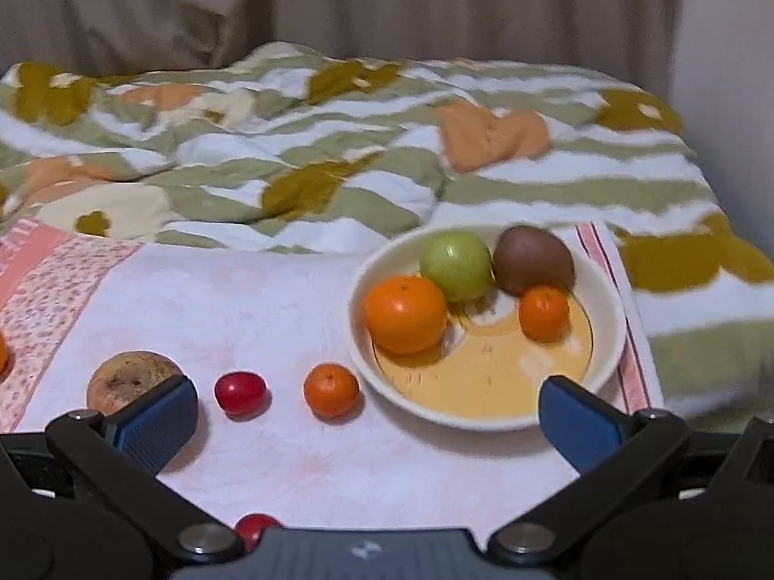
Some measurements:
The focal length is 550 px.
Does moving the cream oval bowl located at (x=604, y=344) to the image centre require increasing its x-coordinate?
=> no
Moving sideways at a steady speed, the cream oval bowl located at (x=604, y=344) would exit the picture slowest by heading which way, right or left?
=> left
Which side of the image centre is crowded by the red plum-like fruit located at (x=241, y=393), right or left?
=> left
